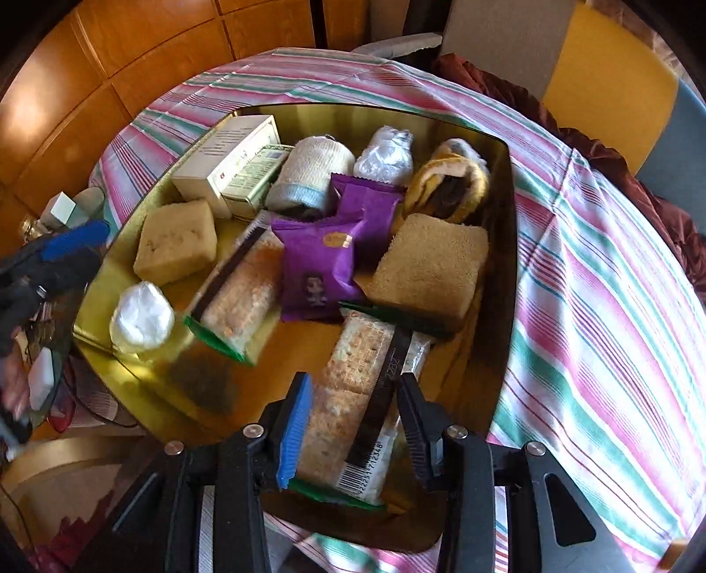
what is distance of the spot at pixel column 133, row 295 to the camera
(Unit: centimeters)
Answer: 14.2
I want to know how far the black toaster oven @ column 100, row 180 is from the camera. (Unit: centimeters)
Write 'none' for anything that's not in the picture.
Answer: none
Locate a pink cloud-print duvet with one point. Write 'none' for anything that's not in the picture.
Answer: none
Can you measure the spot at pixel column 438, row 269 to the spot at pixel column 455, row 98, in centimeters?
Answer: 32.6
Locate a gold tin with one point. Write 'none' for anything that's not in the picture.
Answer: column 508, row 247
